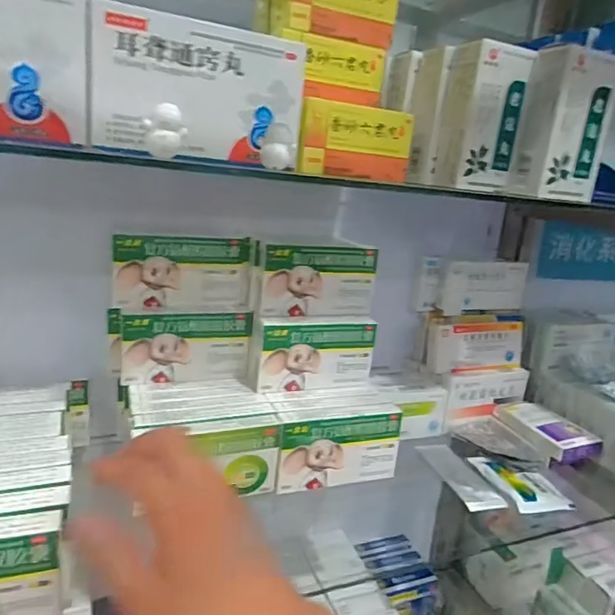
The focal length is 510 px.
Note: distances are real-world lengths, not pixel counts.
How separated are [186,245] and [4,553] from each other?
299 mm

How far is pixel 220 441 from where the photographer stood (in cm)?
44.7

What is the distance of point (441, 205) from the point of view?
2.166 feet

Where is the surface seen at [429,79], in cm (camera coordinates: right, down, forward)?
(11.6, -21.6, 48.3)

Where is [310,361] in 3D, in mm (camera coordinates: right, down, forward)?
(3, 57, 536)

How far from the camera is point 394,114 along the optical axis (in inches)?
18.24

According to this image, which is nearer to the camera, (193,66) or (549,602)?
(193,66)

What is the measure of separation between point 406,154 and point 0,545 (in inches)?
16.96

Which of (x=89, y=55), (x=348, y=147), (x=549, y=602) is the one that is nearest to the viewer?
(x=89, y=55)

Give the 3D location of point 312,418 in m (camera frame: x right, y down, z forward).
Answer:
(0.005, 0.105, 0.485)

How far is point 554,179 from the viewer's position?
1.484 feet

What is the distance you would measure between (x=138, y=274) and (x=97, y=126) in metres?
0.168

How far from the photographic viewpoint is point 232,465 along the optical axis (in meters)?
0.459

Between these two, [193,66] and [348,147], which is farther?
[348,147]

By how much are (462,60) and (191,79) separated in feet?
0.787

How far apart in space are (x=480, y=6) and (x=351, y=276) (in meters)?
0.505

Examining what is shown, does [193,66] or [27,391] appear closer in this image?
[193,66]

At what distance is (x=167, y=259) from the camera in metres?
0.510

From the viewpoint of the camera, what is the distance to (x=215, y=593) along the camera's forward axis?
0.279 metres

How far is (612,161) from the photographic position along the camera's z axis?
18.94 inches

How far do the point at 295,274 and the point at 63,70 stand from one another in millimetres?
268

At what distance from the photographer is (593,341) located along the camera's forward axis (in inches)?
27.91

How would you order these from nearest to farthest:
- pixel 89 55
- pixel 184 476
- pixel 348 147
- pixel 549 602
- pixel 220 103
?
pixel 184 476
pixel 89 55
pixel 220 103
pixel 348 147
pixel 549 602
